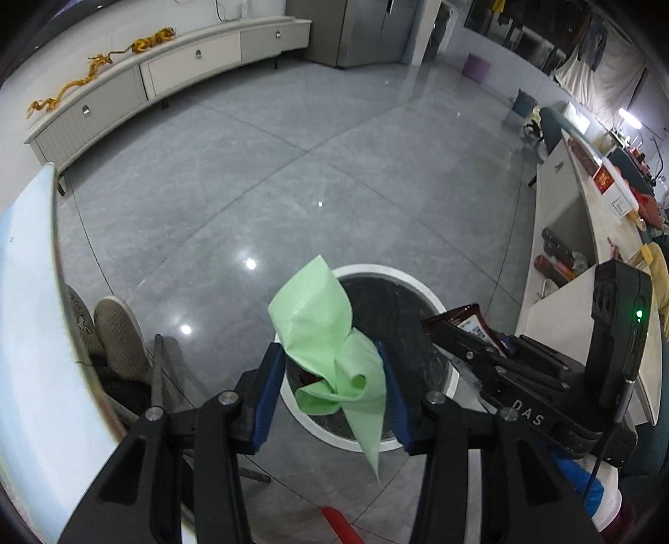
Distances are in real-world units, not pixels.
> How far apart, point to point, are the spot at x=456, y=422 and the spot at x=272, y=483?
They're about 546 millimetres apart.
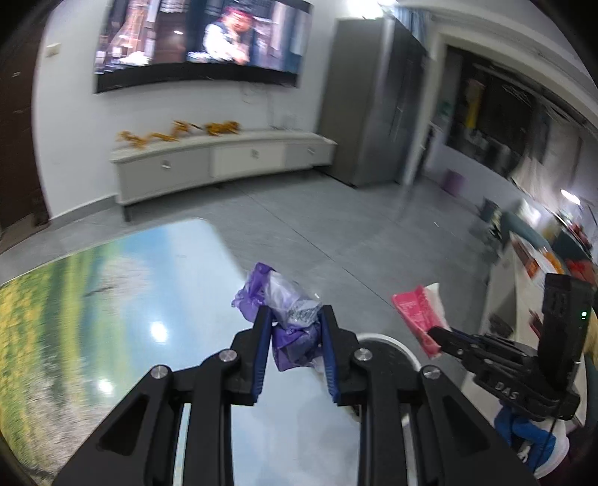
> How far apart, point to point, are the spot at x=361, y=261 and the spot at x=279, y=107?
They're about 1468 millimetres apart.
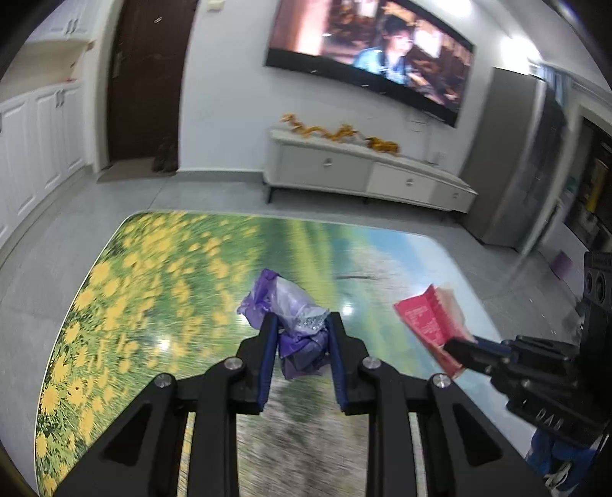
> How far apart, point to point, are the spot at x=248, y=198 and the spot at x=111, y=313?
They're about 1291 millimetres apart.
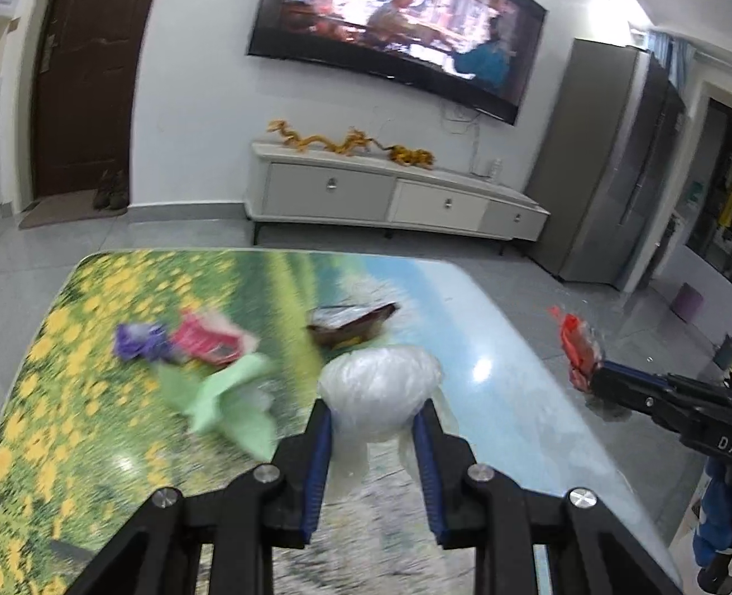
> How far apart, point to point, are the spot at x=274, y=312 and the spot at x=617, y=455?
They're about 1182 millimetres apart.
